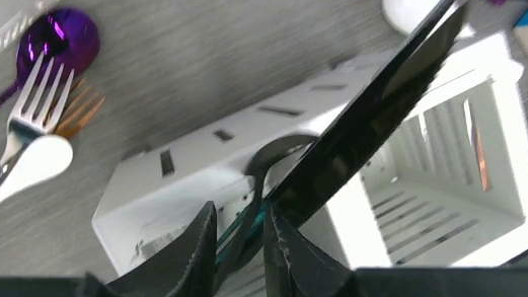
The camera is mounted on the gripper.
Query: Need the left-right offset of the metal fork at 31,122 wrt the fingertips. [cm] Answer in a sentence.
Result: The sideways correction needed to align the end effector with the metal fork at 31,122 is 13.2 cm left.
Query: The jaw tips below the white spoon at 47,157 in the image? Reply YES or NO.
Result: YES.
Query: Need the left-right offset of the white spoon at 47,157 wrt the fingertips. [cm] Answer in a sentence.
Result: The sideways correction needed to align the end effector with the white spoon at 47,157 is 12.3 cm left.
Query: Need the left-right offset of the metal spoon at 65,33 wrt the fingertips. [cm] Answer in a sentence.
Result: The sideways correction needed to align the end effector with the metal spoon at 65,33 is 10.2 cm left.
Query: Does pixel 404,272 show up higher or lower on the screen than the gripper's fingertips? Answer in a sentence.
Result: In the picture, pixel 404,272 appears lower than the gripper's fingertips.
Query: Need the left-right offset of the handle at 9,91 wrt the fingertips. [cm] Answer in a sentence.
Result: The sideways correction needed to align the end effector with the handle at 9,91 is 14.5 cm left.
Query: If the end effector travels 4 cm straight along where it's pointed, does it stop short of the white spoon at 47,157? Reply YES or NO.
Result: YES
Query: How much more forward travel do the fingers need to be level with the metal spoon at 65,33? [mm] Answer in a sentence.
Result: The approach-axis offset between the TCP and the metal spoon at 65,33 is 120 mm.
